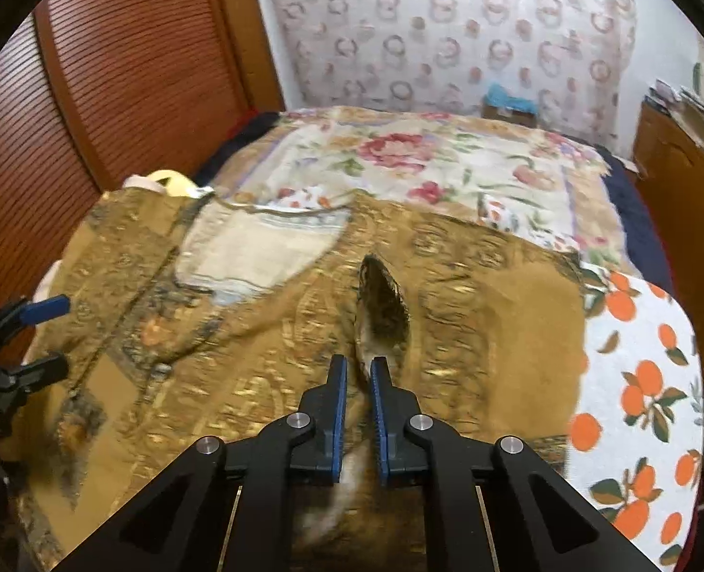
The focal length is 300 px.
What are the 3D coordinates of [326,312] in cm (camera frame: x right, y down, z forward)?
(-1.5, 1.5, 17.1)

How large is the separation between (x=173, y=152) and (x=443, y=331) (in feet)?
3.51

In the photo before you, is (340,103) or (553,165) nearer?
(553,165)

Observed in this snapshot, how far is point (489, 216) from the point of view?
0.46 meters

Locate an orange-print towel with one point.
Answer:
(652,377)

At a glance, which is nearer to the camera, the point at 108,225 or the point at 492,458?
the point at 492,458

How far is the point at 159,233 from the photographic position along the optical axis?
0.880 ft

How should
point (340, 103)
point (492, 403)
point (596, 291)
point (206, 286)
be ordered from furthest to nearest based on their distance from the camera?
point (340, 103), point (206, 286), point (596, 291), point (492, 403)

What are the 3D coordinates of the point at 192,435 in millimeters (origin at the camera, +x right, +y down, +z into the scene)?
(-89, 83, 131)

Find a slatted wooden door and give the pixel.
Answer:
(102,90)

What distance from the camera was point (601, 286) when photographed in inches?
5.80

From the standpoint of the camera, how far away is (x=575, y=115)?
1153 millimetres

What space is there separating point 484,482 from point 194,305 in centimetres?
20.2

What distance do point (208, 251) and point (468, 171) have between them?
0.75 m

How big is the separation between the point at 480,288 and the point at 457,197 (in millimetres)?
572

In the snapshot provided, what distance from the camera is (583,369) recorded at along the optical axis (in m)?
0.12

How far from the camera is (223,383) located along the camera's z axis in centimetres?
15.0

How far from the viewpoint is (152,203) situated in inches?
10.89

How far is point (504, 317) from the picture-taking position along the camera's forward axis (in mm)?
147
